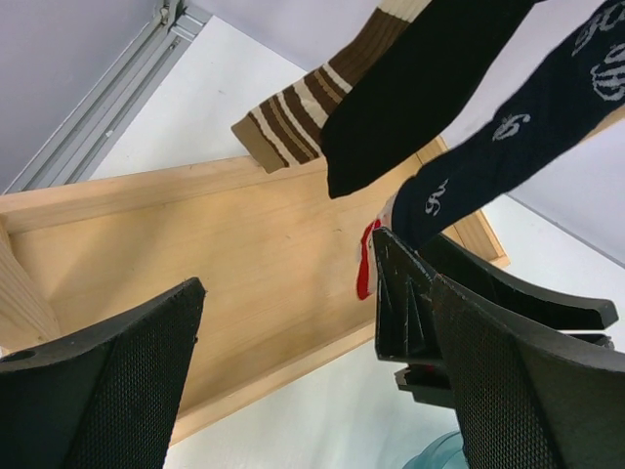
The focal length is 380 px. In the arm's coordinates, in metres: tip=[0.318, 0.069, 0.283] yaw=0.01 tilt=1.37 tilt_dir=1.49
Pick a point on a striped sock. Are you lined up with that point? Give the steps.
Striped sock: at (304, 108)
Where the gripper would land if lowered vertically: (201, 369)
Error right in the picture ≈ 0.037 m
Error up in the picture ≈ 0.206 m
Picture right, in the arm's axes = (cos(yaw), sin(yaw)) = (cos(0.01), sin(0.01)) = (1.000, 0.010)
Picture up, in the arm's axes = (-sin(yaw), cos(yaw)) = (-0.010, 1.000)
Move = error right × picture right + error up × picture up = 0.037 × (1.000, 0.010) + 0.206 × (-0.010, 1.000) = (0.035, 0.206) m
Goal = tip + move = (0.318, 0.069) + (0.035, 0.206) = (0.353, 0.275) m
Distance to move = √(0.035² + 0.206²) = 0.209 m
Lined up (within 0.02 m)? 0.209 ≥ 0.02, so no
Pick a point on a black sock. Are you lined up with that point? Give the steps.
Black sock: at (409, 88)
Where the gripper would land if lowered vertically: (201, 369)
Error right in the picture ≈ 0.076 m
Error up in the picture ≈ 0.153 m
Picture right, in the arm's axes = (cos(yaw), sin(yaw)) = (cos(0.01), sin(0.01)) = (1.000, 0.010)
Picture up, in the arm's axes = (-sin(yaw), cos(yaw)) = (-0.010, 1.000)
Move = error right × picture right + error up × picture up = 0.076 × (1.000, 0.010) + 0.153 × (-0.010, 1.000) = (0.074, 0.154) m
Goal = tip + move = (0.318, 0.069) + (0.074, 0.154) = (0.392, 0.223) m
Distance to move = √(0.074² + 0.154²) = 0.171 m
Lined up (within 0.02 m)? 0.171 ≥ 0.02, so no
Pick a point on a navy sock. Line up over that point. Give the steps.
Navy sock: at (528, 127)
Where the gripper would land if lowered vertically: (201, 369)
Error right in the picture ≈ 0.088 m
Error up in the picture ≈ 0.074 m
Picture right, in the arm's axes = (cos(yaw), sin(yaw)) = (cos(0.01), sin(0.01)) = (1.000, 0.010)
Picture up, in the arm's axes = (-sin(yaw), cos(yaw)) = (-0.010, 1.000)
Move = error right × picture right + error up × picture up = 0.088 × (1.000, 0.010) + 0.074 × (-0.010, 1.000) = (0.087, 0.075) m
Goal = tip + move = (0.318, 0.069) + (0.087, 0.075) = (0.405, 0.144) m
Distance to move = √(0.087² + 0.075²) = 0.115 m
Lined up before moving (within 0.02 m)? 0.115 ≥ 0.02, so no
